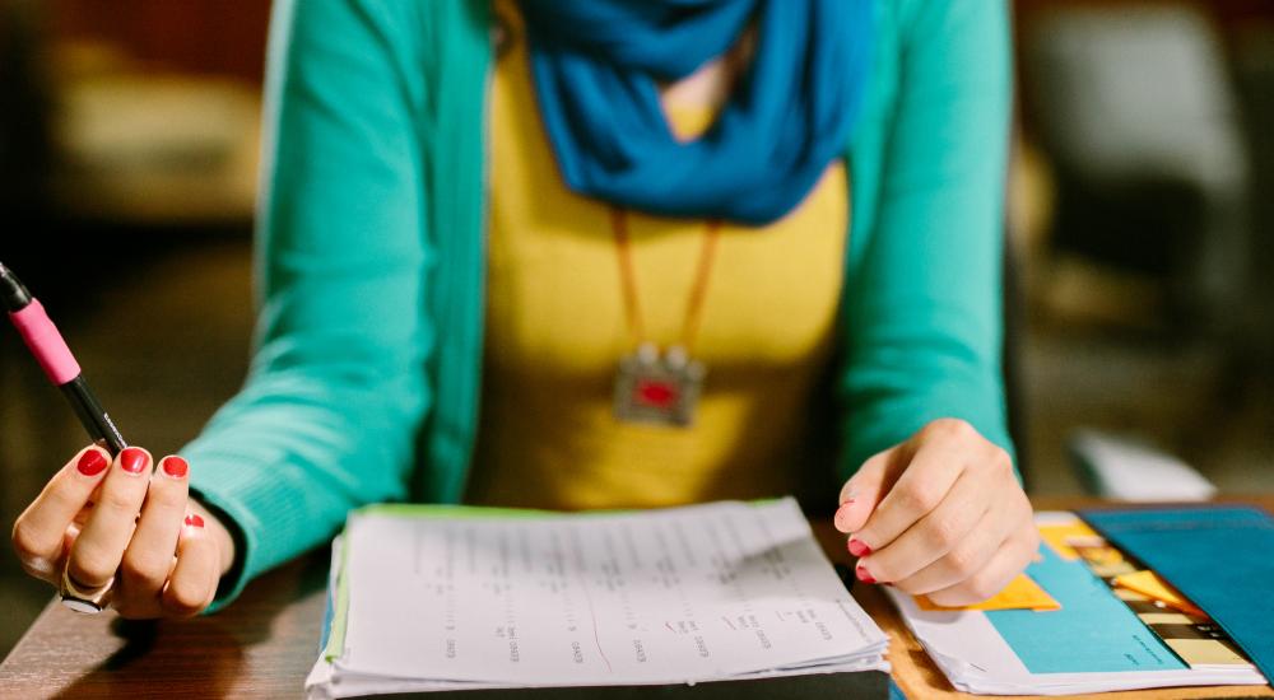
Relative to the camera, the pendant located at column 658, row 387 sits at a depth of 98.9 centimeters.
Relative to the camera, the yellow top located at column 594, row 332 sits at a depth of 98.7 centimeters.
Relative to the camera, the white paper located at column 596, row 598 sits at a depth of 71.4 centimeters.
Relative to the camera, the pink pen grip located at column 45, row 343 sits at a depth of 66.8 centimeters.
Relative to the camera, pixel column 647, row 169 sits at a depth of 95.2 centimeters.
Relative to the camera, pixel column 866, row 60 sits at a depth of 97.2 centimeters.
